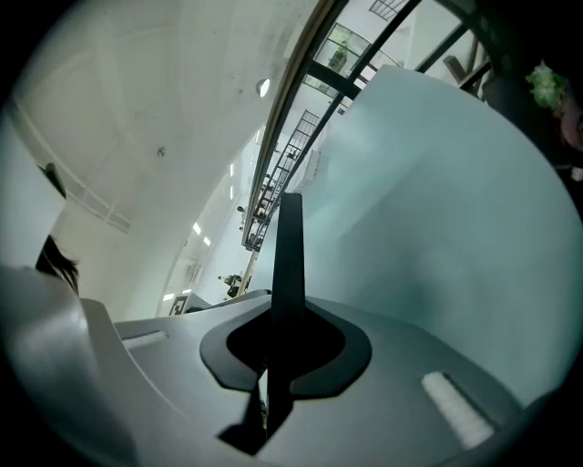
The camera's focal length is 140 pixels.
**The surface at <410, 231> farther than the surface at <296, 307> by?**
About 2.4cm

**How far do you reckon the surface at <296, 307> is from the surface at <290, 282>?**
About 1.5cm

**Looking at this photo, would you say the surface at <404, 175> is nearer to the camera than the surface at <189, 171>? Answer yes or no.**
Yes

